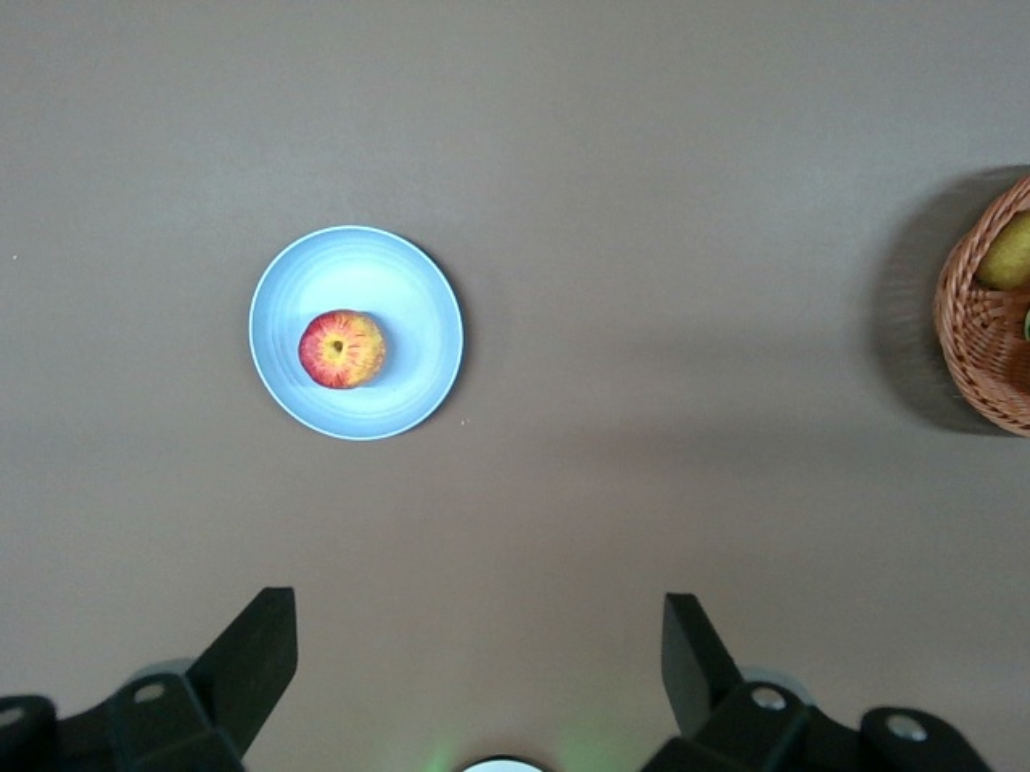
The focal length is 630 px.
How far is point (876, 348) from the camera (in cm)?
59.0
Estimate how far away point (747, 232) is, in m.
0.572
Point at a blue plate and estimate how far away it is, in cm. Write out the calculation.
Pixel: (351, 266)
Opposite edges: (250, 333), (462, 333)
Apparent size = 462 − 250 = 212 px
Real size ≈ 19.8 cm
Distance = focal length × real size ÷ apparent size = 630 × 19.8 ÷ 212 = 58.8 cm
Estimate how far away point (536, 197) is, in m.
0.569
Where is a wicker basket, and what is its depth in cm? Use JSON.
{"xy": [977, 320], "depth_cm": 57.2}
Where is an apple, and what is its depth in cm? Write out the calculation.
Pixel: (341, 349)
Opposite edges: (298, 349), (385, 349)
Apparent size = 385 − 298 = 87 px
Real size ≈ 7.4 cm
Distance = focal length × real size ÷ apparent size = 630 × 7.4 ÷ 87 = 53.6 cm
